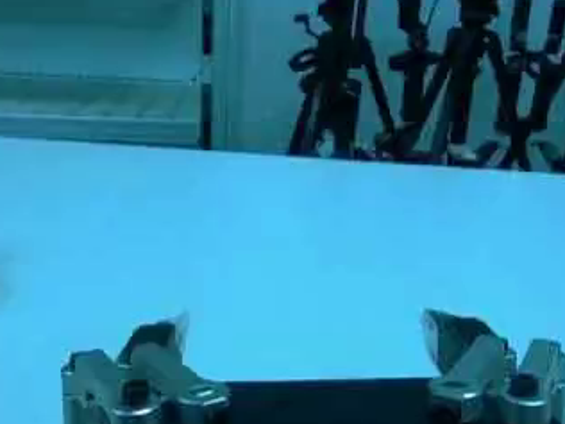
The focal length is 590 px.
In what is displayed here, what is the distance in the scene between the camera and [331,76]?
967mm

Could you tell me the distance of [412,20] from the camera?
3.286ft

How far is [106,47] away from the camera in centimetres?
126.9

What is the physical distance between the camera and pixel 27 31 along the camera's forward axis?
125.4 cm

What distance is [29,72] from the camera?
1.28 m

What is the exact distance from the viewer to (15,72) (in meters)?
1.28
